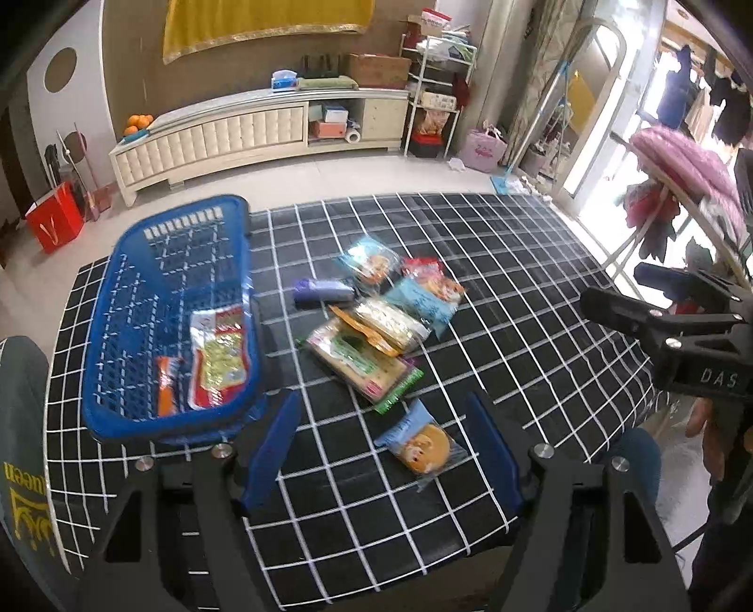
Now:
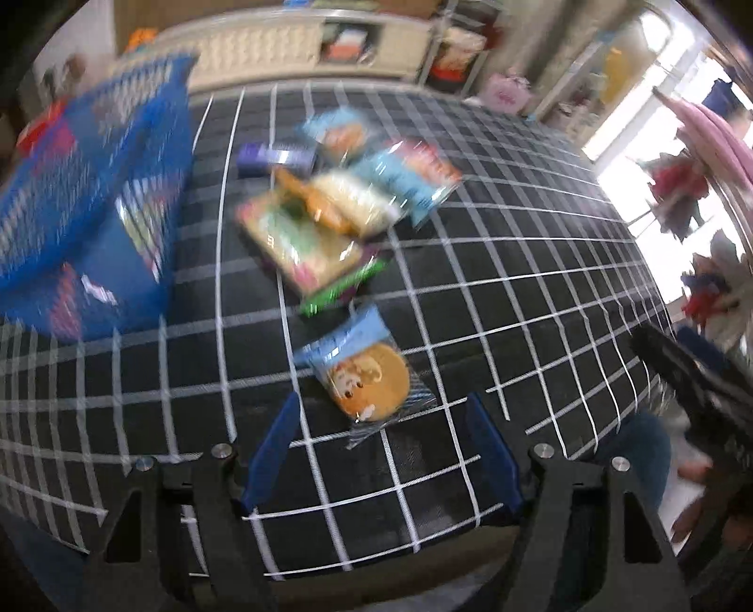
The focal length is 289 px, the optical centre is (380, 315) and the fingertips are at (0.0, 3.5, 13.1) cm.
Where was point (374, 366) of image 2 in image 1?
[427, 439]
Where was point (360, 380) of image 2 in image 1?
[421, 449]
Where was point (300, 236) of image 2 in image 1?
[363, 360]
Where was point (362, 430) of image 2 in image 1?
[423, 479]
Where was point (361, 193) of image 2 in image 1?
[399, 321]
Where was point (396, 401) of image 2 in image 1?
[444, 458]
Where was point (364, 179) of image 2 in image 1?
[397, 305]
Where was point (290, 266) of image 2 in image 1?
[361, 383]
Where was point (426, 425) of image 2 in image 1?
[463, 471]
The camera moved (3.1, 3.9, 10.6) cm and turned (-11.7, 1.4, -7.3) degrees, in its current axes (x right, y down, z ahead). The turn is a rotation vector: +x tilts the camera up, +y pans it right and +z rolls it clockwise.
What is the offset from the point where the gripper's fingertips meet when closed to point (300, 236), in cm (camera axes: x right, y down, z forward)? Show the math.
In image 1: (363, 360)
Lens distortion: too large to triangulate
Depth by eye: about 19.9 cm
Right of the camera: about -5.8 cm
Down from the camera: about -5.7 cm
Offset = (right, down, depth) - fingertips = (-5.8, -5.7, 19.9) - (0.0, 3.5, 13.1) = (-5.8, -9.2, 6.8) cm
Between the fingers? no
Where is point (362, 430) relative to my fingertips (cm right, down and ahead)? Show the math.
In image 1: (423, 479)
Lens distortion: too large to triangulate
Depth by eye: about 18.1 cm
Right of the camera: about -1.2 cm
Down from the camera: about 7.6 cm
Offset = (right, down, depth) - fingertips = (-1.2, 7.6, 18.1) - (0.0, 3.5, 13.1) = (-1.2, 4.1, 5.0) cm
Between the fingers? no
